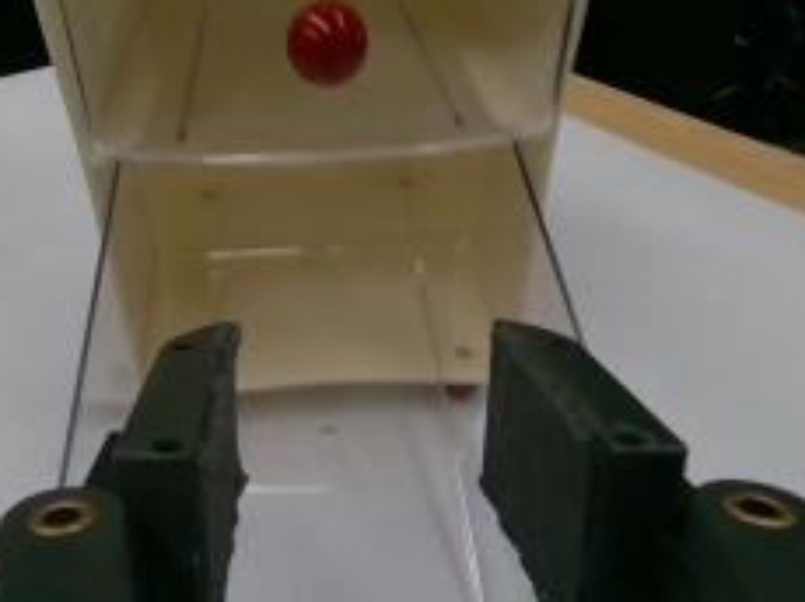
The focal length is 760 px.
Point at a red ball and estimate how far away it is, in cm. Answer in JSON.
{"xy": [330, 33], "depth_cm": 15.5}
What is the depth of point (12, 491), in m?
0.25
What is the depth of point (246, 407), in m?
0.27
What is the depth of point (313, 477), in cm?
24.6
